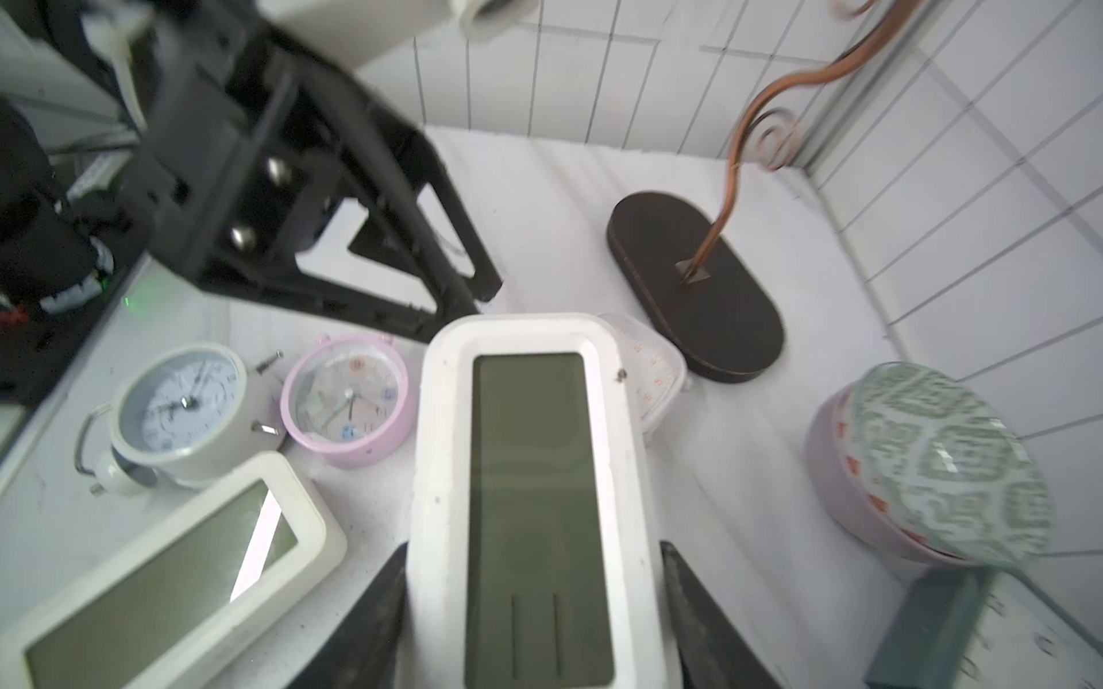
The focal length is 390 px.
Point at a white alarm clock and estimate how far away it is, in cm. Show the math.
Pixel: (197, 410)
Opposite edges: (169, 352), (184, 486)
Apparent size = sqrt((184 - 169)**2 + (486 - 352)**2) = 135 px
True size ~ 7.9 cm
Distance = focal length * true size / apparent size = 390 * 7.9 / 135 = 22.8 cm
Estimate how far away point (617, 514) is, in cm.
8.5
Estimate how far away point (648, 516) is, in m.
0.086
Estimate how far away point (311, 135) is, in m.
0.107
